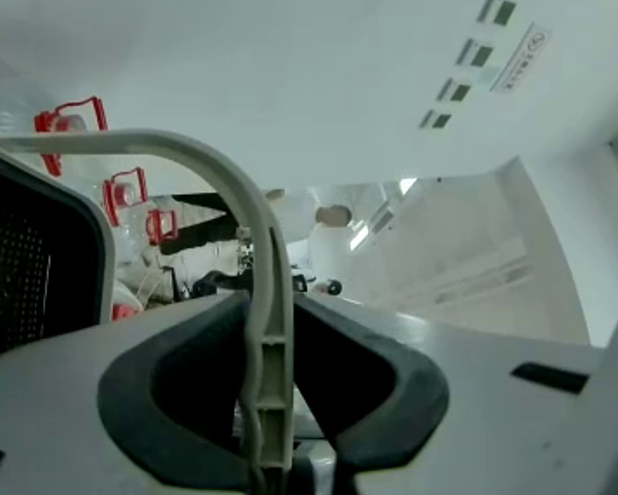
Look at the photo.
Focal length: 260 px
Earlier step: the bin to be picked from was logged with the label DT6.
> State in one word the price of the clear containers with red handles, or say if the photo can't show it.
Unknown
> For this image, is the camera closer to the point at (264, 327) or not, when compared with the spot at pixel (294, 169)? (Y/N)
Y
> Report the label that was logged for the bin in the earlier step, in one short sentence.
The bin was labelled DT6.
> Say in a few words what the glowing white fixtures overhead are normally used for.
Lighting the room
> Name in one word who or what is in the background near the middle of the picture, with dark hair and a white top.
Person
